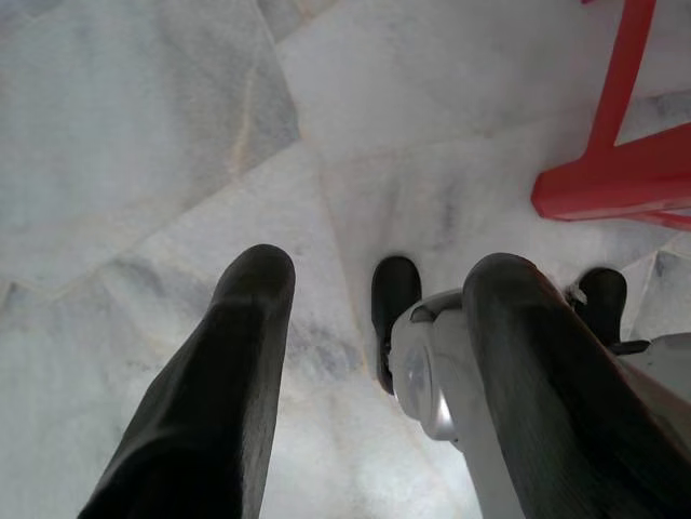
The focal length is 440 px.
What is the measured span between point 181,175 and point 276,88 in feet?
0.595

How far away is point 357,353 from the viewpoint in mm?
642

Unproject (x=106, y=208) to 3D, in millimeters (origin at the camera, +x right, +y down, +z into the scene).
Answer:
(-346, -72, 626)

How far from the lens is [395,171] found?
2.023 feet

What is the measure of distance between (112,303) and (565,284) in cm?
66.0

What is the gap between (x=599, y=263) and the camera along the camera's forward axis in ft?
2.063

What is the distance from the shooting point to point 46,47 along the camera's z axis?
1.991 feet

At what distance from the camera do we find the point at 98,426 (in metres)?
0.663

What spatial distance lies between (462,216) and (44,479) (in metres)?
0.749

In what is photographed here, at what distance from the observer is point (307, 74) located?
604 mm

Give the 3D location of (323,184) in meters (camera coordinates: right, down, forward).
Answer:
(-0.034, -0.104, 0.619)

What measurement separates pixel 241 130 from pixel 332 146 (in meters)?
0.129

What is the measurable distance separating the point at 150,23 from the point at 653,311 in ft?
2.710

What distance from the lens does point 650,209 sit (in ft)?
1.434

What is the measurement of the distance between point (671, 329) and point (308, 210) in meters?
0.559

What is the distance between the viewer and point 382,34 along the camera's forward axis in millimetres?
599

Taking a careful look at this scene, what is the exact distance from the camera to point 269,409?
0.264ft

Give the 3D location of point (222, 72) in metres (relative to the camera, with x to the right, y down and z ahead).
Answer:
(-0.173, -0.256, 0.606)
